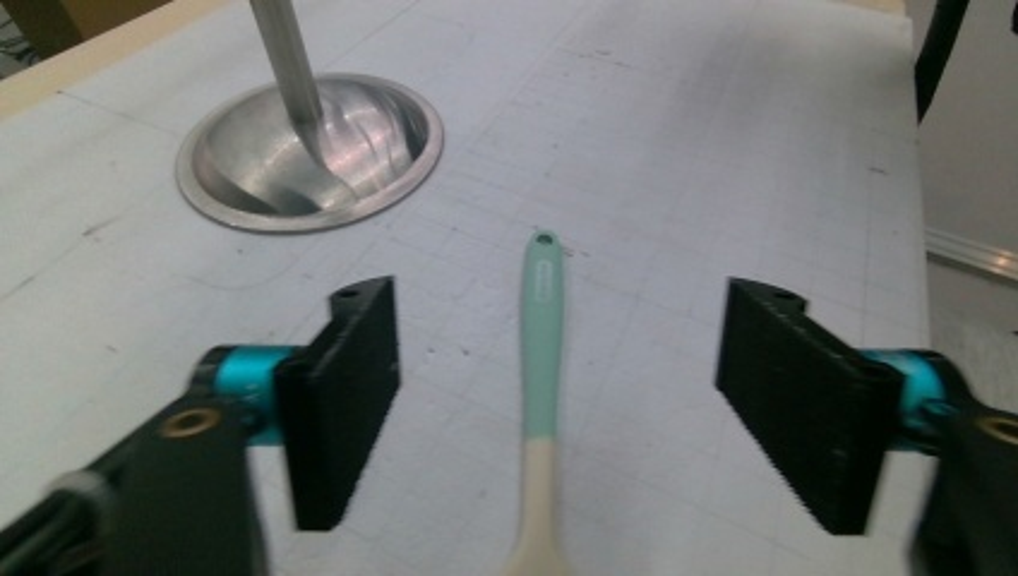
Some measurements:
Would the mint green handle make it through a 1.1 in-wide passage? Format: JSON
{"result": true}
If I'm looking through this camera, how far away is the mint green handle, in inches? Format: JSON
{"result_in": 9.8}
